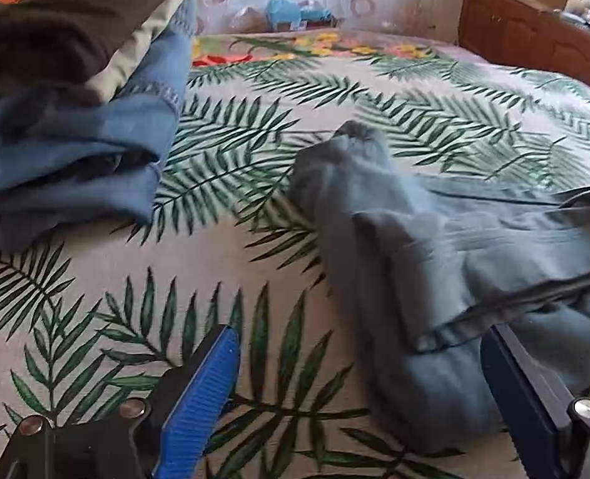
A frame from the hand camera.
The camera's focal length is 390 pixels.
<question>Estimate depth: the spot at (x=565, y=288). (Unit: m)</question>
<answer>0.134</answer>
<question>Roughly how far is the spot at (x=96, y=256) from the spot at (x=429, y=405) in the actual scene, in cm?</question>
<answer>17.8</answer>
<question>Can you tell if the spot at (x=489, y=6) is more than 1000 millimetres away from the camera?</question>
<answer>yep</answer>
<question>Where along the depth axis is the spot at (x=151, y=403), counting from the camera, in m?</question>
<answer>0.080</answer>
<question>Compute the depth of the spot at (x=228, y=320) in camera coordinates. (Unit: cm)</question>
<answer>16.7</answer>
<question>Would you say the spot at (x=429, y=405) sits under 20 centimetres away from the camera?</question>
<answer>yep</answer>
